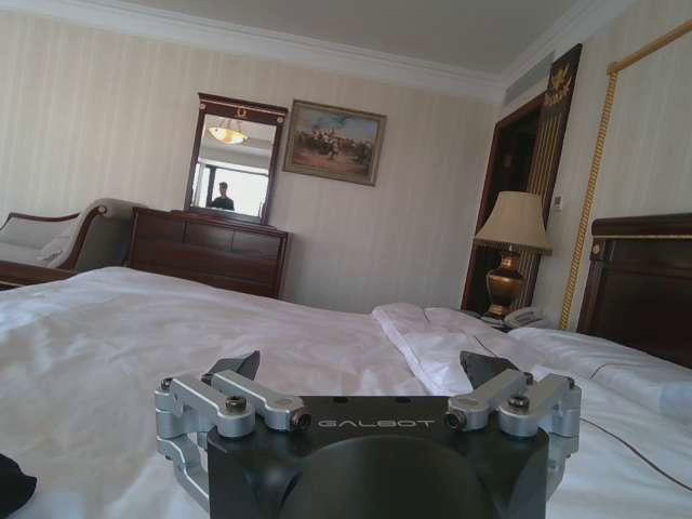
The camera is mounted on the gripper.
For this image, is pixel (335,240) less than 5 m away from the camera?
=> yes
How far off is pixel (212,118) from whoever took this picture? I need it in meters. Number only.
=> 3.54
depth from camera for pixel (613,124)
I need it in meters. Number only.
=> 2.05
please estimate depth for pixel (100,16)
I need it in meters. Number only.
=> 3.52
Any idea how far pixel (100,16) is from pixel (613,124)? I need it in meters. Number only.
=> 3.92
